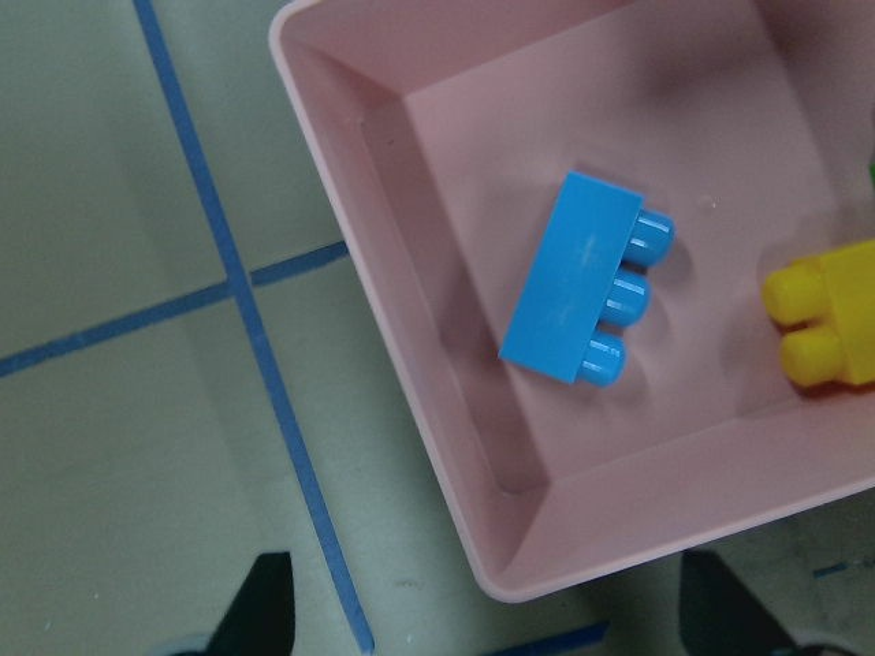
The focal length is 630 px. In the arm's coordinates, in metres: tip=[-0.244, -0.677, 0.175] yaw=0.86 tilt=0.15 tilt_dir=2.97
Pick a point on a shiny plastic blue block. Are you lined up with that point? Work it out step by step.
Shiny plastic blue block: at (579, 290)
Where the gripper would land: (494, 444)
Offset right in the image ≈ 0.042 m
Offset up in the image ≈ 0.077 m
Image right, in the arm's axes = (cos(yaw), sin(yaw)) = (cos(0.86), sin(0.86)) = (0.652, 0.758)
Image up, in the arm's axes = (-sin(yaw), cos(yaw)) = (-0.758, 0.652)
Move = offset right × image right + offset up × image up = 0.042 × (0.652, 0.758) + 0.077 × (-0.758, 0.652) = (-0.031, 0.082) m
New position = tip + move = (-0.244, -0.677) + (-0.031, 0.082) = (-0.275, -0.595) m
Length of the move = √((-0.031)² + 0.082²) = 0.088 m
Lined up (within 0.02 m)? 0.088 ≥ 0.02, so no
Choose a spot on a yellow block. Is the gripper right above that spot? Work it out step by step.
Yellow block: at (822, 297)
Where the gripper would land: (494, 444)
Offset right in the image ≈ 0.154 m
Offset up in the image ≈ 0.071 m
Image right, in the arm's axes = (cos(yaw), sin(yaw)) = (cos(0.86), sin(0.86)) = (0.652, 0.758)
Image up, in the arm's axes = (-sin(yaw), cos(yaw)) = (-0.758, 0.652)
Move = offset right × image right + offset up × image up = 0.154 × (0.652, 0.758) + 0.071 × (-0.758, 0.652) = (0.047, 0.163) m
New position = tip + move = (-0.244, -0.677) + (0.047, 0.163) = (-0.197, -0.514) m
Length of the move = √(0.047² + 0.163²) = 0.170 m
Lined up (within 0.02 m)? 0.170 ≥ 0.02, so no
